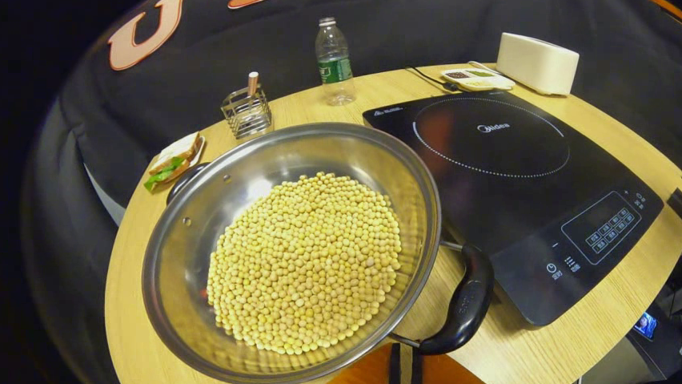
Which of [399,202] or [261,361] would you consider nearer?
[261,361]

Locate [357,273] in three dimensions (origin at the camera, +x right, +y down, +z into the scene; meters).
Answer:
(0.011, 0.071, 0.186)

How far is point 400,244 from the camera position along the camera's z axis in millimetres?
190

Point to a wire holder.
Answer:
(246, 112)

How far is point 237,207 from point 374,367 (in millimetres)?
233

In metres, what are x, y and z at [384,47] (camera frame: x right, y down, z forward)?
(0.090, -0.468, 0.607)

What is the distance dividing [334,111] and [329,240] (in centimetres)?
33.8

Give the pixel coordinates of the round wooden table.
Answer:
(149, 381)

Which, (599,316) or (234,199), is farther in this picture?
(234,199)

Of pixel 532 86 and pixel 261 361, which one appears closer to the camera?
pixel 261 361

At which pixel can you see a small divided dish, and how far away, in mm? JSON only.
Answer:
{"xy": [477, 78], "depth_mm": 451}

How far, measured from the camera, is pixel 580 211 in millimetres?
143

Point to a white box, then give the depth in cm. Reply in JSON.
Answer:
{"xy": [538, 62], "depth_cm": 35.1}

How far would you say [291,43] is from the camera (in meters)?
0.553

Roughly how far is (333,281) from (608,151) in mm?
453

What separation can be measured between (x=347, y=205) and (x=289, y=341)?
14.4cm

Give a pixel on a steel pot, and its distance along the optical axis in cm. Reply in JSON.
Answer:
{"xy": [229, 172], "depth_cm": 26.9}

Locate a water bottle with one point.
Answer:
[334, 60]

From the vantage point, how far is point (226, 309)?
0.609 feet

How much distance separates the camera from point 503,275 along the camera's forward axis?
0.432ft

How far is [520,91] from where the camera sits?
0.412 metres

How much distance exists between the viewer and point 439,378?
74 mm

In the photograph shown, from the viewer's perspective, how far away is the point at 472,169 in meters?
0.207
